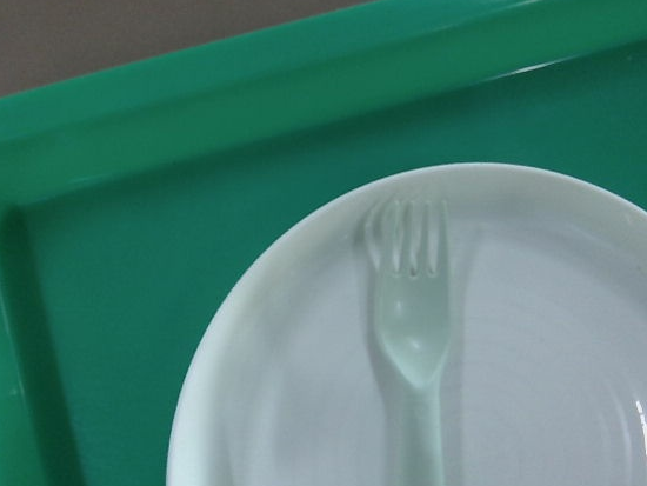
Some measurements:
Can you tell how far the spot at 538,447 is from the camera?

17.2 cm

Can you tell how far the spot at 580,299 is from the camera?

17.6 cm

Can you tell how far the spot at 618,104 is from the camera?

19.0 cm

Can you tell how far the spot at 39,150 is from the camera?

16.1 cm

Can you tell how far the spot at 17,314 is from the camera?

17.9 cm

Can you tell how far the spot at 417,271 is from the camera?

17.4 cm

